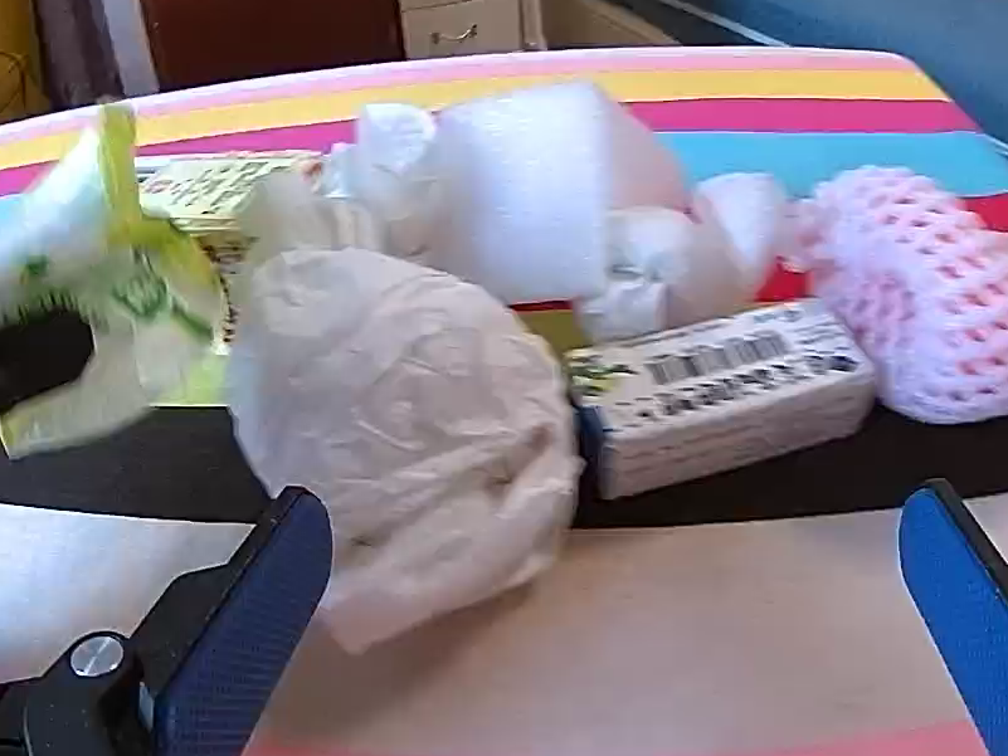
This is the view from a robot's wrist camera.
Question: how far apart the flat box near (x=728, y=398) and the wrinkled white bag near (x=413, y=429)
(1) 0.111 m
(2) 0.077 m
(3) 0.053 m
Answer: (2)

Question: Hey, which is nearer the camera, the flat box or the striped table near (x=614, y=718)?
(1) the flat box
(2) the striped table
Answer: (2)

Question: Determine whether the flat box is wider than 0.08 m.
(1) Yes
(2) No
Answer: (2)

